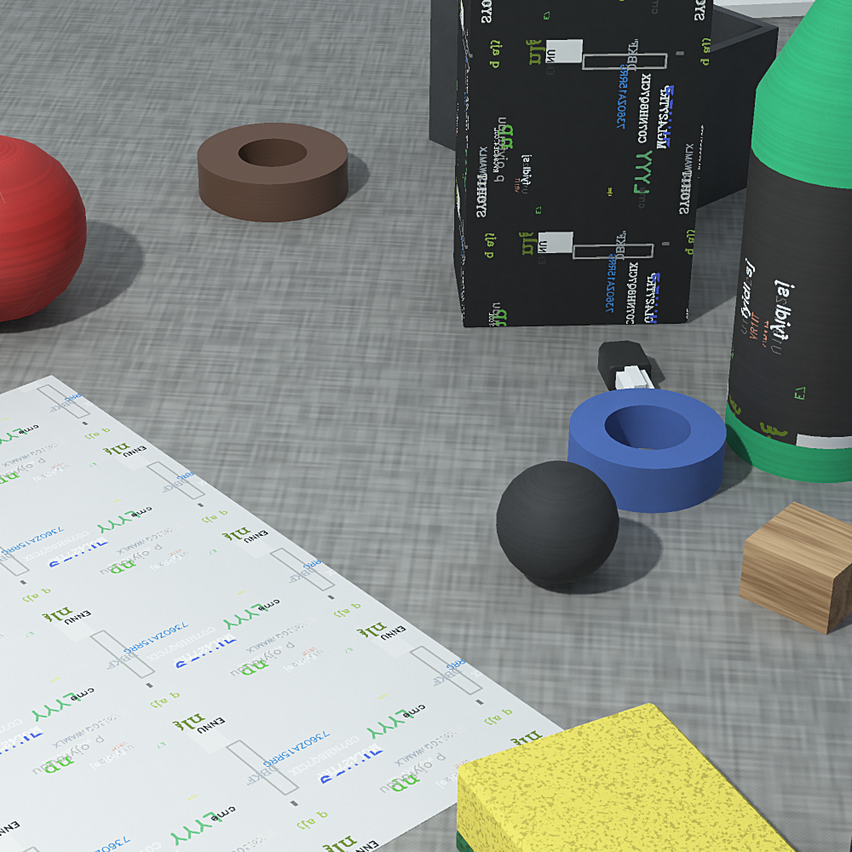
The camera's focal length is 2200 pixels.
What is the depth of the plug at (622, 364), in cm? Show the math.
Physical size ≈ 2.1 cm
Opposite edges: (598, 366), (649, 363)
Size in the image = √((649 - 598)² + (366 - 363)²) = 51 px
Distance from the camera = focal length · physical size / size in the image = 2200 · 2.1 / 51 = 90.6 cm
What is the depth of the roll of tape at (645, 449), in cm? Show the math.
Physical size ≈ 5.6 cm
Opposite edges: (568, 445), (723, 455)
Size in the image = √((723 - 568)² + (455 - 445)²) = 155 px
Distance from the camera = focal length · physical size / size in the image = 2200 · 5.6 / 155 = 79.5 cm
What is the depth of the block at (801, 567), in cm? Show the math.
Physical size ≈ 3.9 cm
Opposite edges: (782, 615), (823, 514)
Size in the image = √((823 - 782)² + (615 - 514)²) = 109 px
Distance from the camera = focal length · physical size / size in the image = 2200 · 3.9 / 109 = 78.7 cm
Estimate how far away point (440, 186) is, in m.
1.036
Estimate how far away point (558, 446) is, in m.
0.837
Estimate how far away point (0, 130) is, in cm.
108.6
